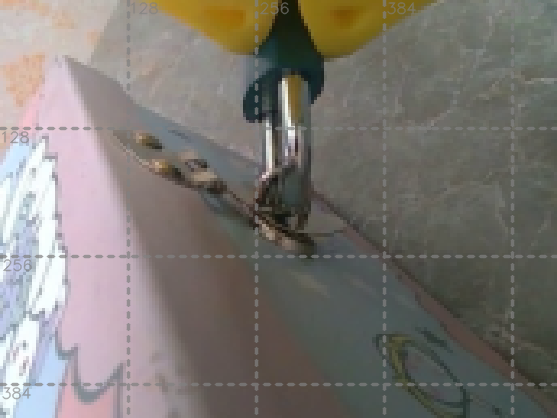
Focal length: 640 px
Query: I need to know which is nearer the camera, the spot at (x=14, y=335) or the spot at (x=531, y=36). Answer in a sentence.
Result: In the depth comparison of the spot at (x=14, y=335) and the spot at (x=531, y=36), the closer one is the spot at (x=14, y=335).
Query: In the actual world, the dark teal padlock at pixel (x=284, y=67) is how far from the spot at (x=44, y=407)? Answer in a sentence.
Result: The spot at (x=44, y=407) lies at a distance from the dark teal padlock at pixel (x=284, y=67) of about 5.6 centimetres.
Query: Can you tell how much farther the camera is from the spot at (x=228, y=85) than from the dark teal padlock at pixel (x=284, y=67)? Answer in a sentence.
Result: Compared with the dark teal padlock at pixel (x=284, y=67), the spot at (x=228, y=85) is farther from the lens by 18.2 centimetres.
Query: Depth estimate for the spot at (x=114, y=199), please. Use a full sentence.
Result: The distance between the camera and the spot at (x=114, y=199) comes out to 7.8 centimetres.
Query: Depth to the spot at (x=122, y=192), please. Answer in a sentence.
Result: The distance from the camera to the spot at (x=122, y=192) is 8.0 centimetres.
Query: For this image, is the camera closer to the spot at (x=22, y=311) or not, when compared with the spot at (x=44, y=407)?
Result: No.
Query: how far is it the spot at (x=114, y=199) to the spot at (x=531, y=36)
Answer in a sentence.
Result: The segment joining the spot at (x=114, y=199) and the spot at (x=531, y=36) has a length of 10.1 centimetres.
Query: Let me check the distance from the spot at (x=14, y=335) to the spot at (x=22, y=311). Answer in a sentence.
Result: The vector from the spot at (x=14, y=335) to the spot at (x=22, y=311) has a length of 0.4 centimetres.
